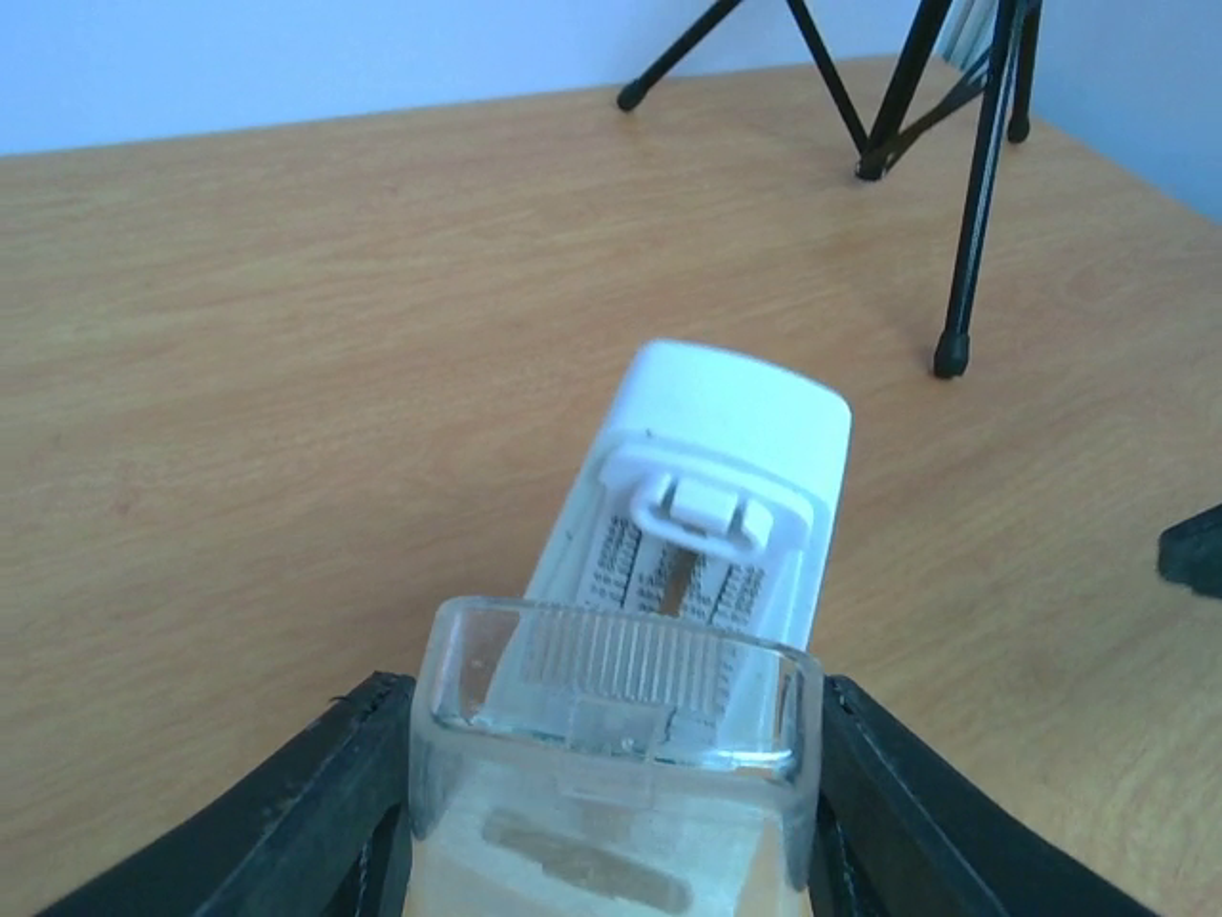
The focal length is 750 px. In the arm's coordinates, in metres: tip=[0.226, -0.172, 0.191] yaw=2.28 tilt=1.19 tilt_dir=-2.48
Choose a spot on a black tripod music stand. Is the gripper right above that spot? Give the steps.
Black tripod music stand: pixel (1003, 71)
Going straight down, the gripper lands at: (610, 717)
Offset right in the image ≈ 0.215 m
Offset up in the image ≈ 0.384 m
Image right, in the arm's axes = (cos(yaw), sin(yaw)) = (cos(2.28), sin(2.28)) = (-0.651, 0.759)
Image up, in the arm's axes = (-sin(yaw), cos(yaw)) = (-0.759, -0.651)
Move = offset right × image right + offset up × image up = 0.215 × (-0.651, 0.759) + 0.384 × (-0.759, -0.651) = (-0.431, -0.087) m
New position = tip + move = (0.226, -0.172) + (-0.431, -0.087) = (-0.205, -0.259) m
Length of the move = √((-0.431)² + (-0.087)²) = 0.440 m
Lined up (within 0.02 m)? 0.440 ≥ 0.02, so no
